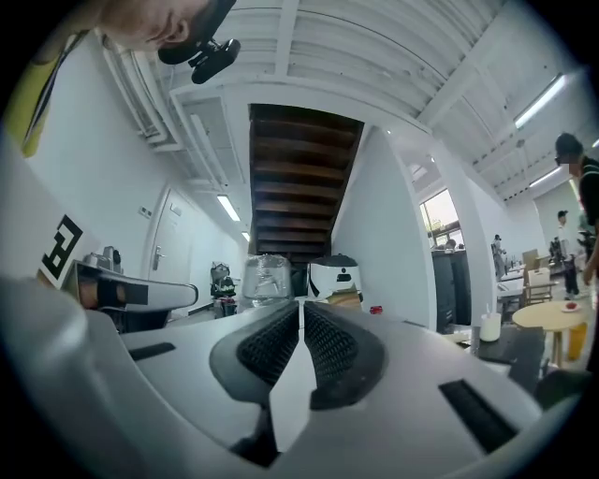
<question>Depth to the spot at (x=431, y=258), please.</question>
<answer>The estimated depth of the spot at (x=431, y=258) from the camera is 0.812 m.</answer>
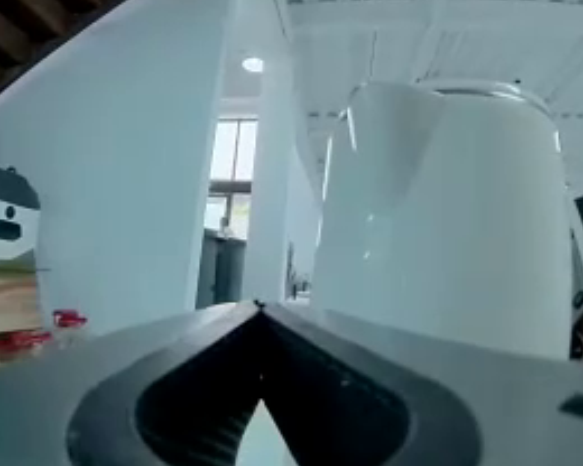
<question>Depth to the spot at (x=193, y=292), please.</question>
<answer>The estimated depth of the spot at (x=193, y=292) from the camera is 1.392 m.</answer>
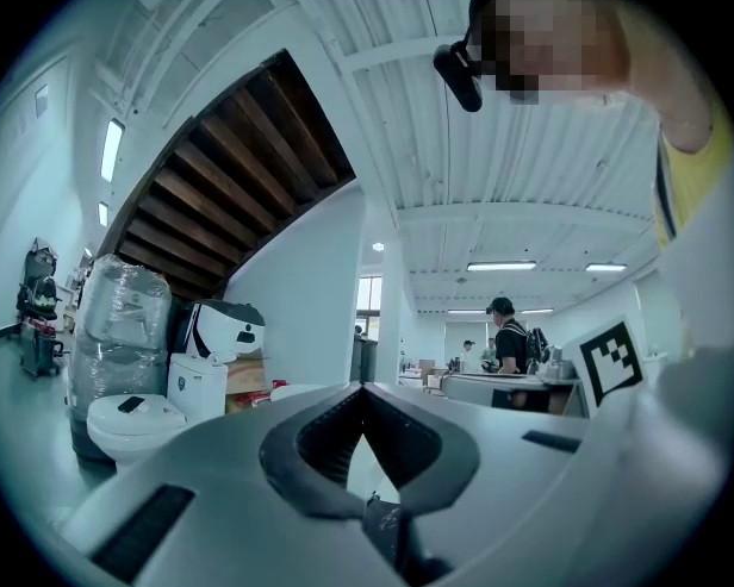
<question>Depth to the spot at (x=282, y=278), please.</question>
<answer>The estimated depth of the spot at (x=282, y=278) from the camera is 1.651 m.</answer>
